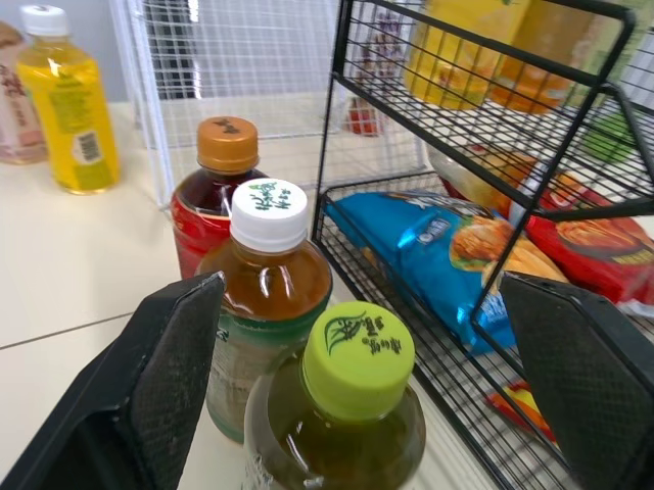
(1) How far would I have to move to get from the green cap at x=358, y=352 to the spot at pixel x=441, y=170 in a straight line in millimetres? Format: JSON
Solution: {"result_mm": 282}
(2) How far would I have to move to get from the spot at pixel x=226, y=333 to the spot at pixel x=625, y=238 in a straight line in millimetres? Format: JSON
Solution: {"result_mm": 311}
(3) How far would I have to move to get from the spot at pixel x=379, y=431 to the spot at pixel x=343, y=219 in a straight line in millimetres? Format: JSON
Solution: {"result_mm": 230}
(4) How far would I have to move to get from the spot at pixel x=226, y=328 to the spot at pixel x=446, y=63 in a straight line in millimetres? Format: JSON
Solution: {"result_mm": 200}
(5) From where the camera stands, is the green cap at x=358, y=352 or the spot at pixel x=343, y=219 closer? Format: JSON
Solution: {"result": "green cap at x=358, y=352"}
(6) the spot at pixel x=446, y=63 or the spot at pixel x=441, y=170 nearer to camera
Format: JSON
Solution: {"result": "spot at pixel x=446, y=63"}
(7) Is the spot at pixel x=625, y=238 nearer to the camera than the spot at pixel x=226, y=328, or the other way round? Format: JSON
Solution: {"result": "spot at pixel x=226, y=328"}
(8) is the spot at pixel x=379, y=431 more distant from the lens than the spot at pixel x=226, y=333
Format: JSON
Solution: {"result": false}
